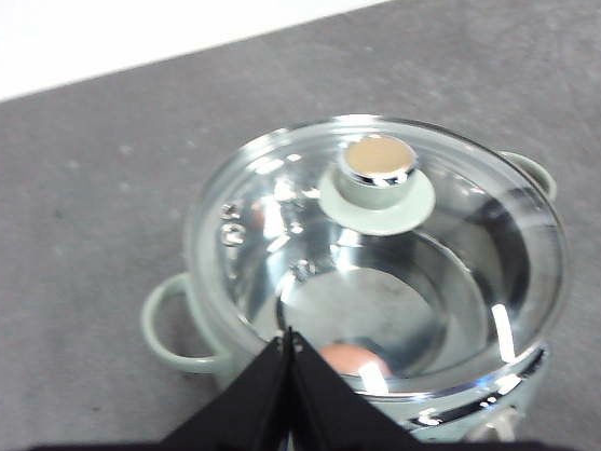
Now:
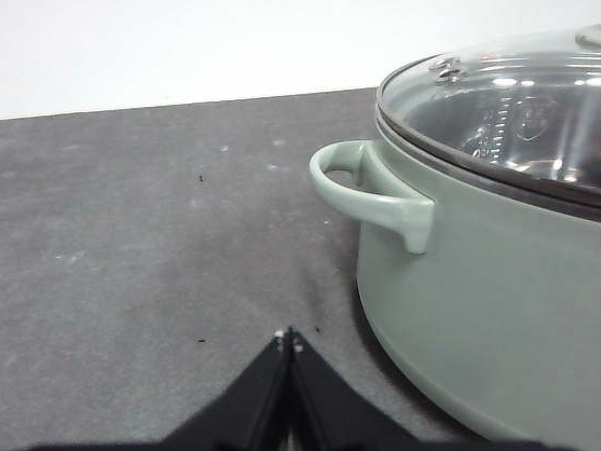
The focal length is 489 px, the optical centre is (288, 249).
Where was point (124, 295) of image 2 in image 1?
[18, 374]
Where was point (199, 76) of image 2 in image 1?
[25, 65]
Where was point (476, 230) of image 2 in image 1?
hidden
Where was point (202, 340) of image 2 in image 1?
[95, 408]
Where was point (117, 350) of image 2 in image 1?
[26, 434]
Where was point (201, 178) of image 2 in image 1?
[57, 214]
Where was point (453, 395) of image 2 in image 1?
hidden
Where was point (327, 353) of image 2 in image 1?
[194, 397]
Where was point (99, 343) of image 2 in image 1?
[10, 431]
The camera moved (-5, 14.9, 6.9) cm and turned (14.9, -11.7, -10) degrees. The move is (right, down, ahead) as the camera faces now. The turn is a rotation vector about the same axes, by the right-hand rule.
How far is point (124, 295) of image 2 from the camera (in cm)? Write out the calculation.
Match in image 1: (18, 374)
Lens distortion: small
With the camera's turn undone = (18, 374) rotated by (-14.9, 11.7, 10) degrees = (91, 460)
Shift in y = 460 - 295 = 165 px
Pixels from centre = 460 - 249 = 211 px
Depth = (focal length * move down - pixels from centre * move ahead) / shift = (489 * 14.9 - 211 * 6.9) / 165 = (7286.1 - 1455.9) / 165 = 5830.2 / 165 = 35.3 cm
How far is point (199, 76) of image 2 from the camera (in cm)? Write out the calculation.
Match in image 1: (25, 65)
Lens distortion: small
With the camera's turn undone = (25, 65) rotated by (-14.9, 11.7, 10) degrees = (175, 180)
Shift in y = 180 - 76 = 104 px
Pixels from centre = 180 - 249 = -69 px
Depth = (focal length * move down - pixels from centre * move ahead) / shift = (489 * 14.9 - (-69) * 6.9) / 104 = (7286.1 - (-476.1)) / 104 = 7762.2 / 104 = 74.6 cm
